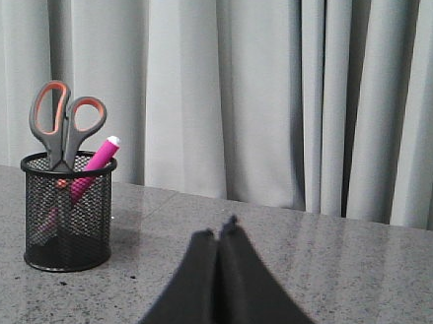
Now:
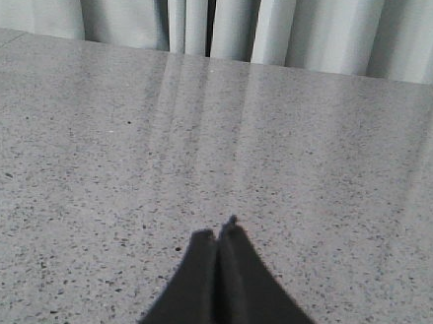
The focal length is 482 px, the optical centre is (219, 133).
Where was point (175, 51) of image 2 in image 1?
[311, 211]
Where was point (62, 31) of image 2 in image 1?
[208, 192]
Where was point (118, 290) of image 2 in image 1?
out of view
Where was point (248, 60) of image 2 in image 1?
[386, 222]
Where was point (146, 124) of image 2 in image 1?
hidden
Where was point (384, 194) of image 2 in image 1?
out of view
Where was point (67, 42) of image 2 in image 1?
[212, 202]
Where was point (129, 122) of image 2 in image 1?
hidden
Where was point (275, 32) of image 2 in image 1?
[415, 194]
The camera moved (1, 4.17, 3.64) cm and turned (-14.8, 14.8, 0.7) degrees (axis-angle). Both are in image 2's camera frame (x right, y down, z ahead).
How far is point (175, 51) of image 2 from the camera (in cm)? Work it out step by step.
Match in image 1: (311, 211)
Lens distortion: small
Corrected for the turn = (311, 211) rotated by (14.8, -14.8, -0.7) degrees = (185, 84)
Shift in y = 84 − 51 = 33 px
Pixels from centre = 84 − 133 = -49 px
Depth = (focal length × move down − pixels from centre × move ahead) ÷ shift = (482 × 4.17 − (-49) × 3.64) ÷ 33 = (2009.94 − (-178.36)) ÷ 33 = 2188.3 ÷ 33 = 66.3 cm
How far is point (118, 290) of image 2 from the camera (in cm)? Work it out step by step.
Match in image 1: out of view, so can't triangulate
Estimated depth ≈ 22.9 cm
